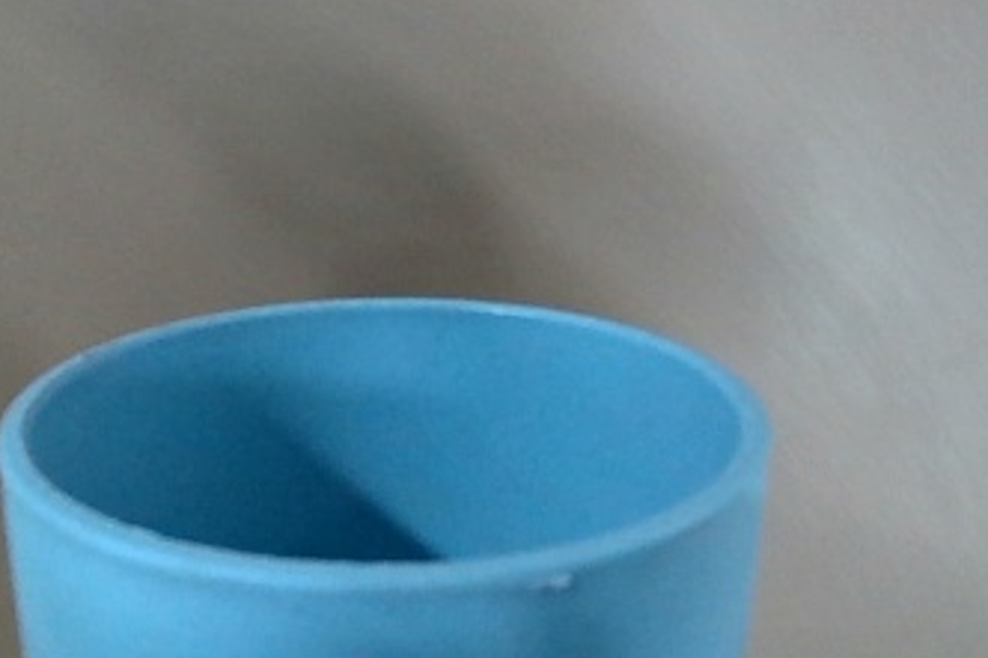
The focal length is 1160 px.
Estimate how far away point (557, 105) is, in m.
0.28
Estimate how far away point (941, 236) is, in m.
0.27
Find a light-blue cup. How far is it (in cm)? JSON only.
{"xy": [382, 579], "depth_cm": 8.8}
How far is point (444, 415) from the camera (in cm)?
15.5
